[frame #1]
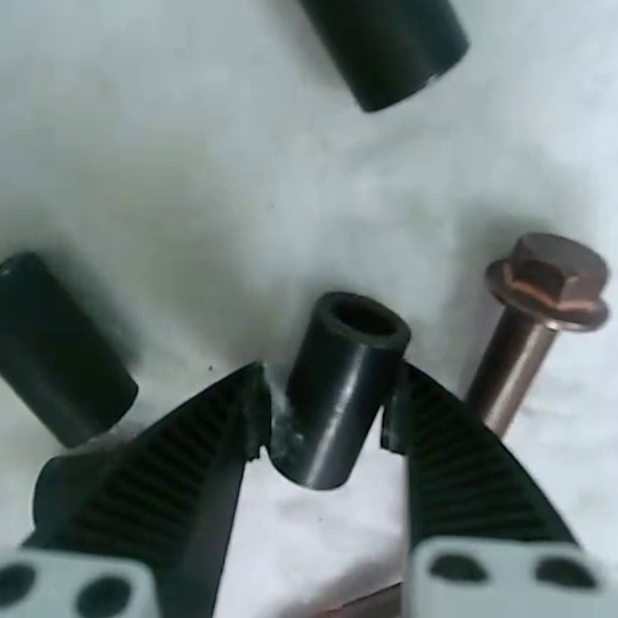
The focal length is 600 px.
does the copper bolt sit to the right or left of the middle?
right
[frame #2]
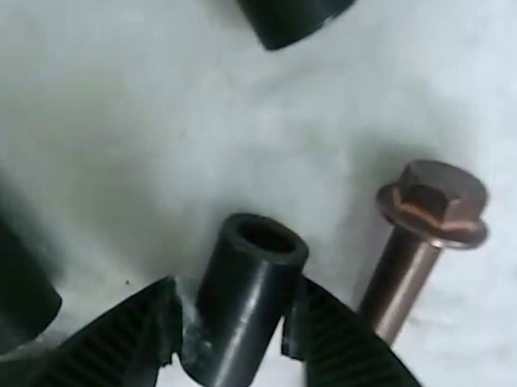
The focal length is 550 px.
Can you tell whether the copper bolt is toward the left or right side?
right
